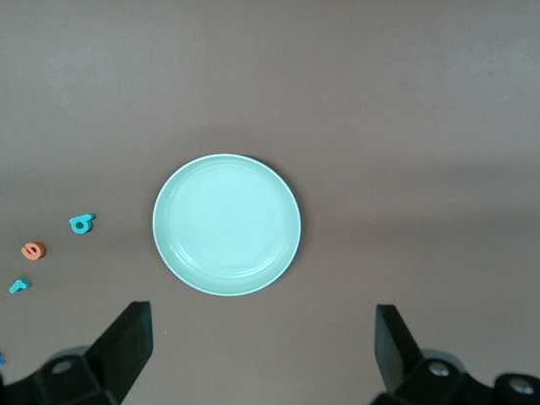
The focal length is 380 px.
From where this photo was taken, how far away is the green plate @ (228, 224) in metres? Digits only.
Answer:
0.531
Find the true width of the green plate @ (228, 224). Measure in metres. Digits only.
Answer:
0.199
